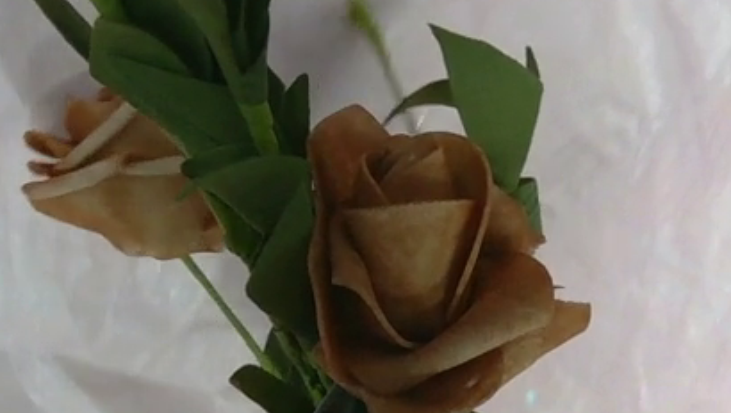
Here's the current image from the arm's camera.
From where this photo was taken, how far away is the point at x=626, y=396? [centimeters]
32.2 centimeters
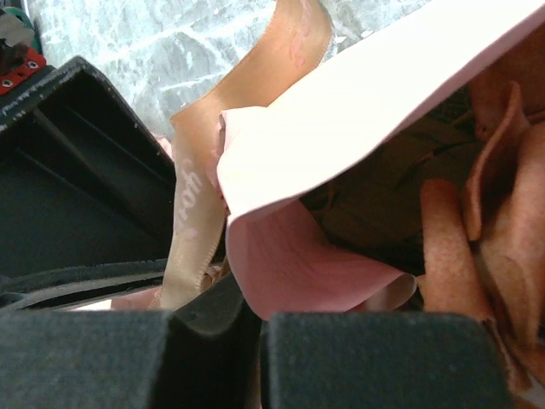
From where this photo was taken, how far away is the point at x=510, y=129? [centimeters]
6.9 centimeters
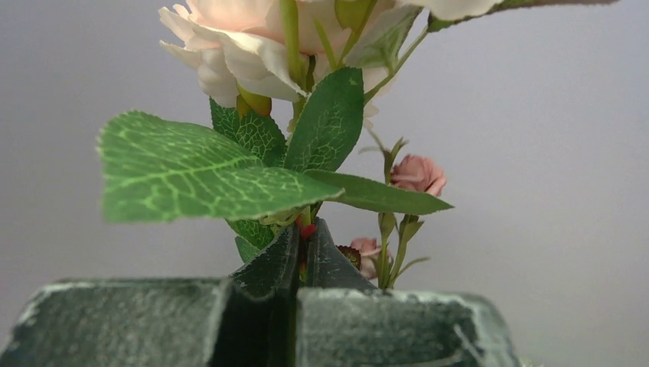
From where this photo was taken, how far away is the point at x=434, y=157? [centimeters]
43.4 centimeters
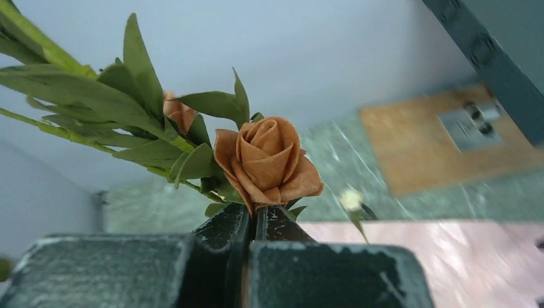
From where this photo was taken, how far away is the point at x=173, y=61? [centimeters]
39.9 centimeters
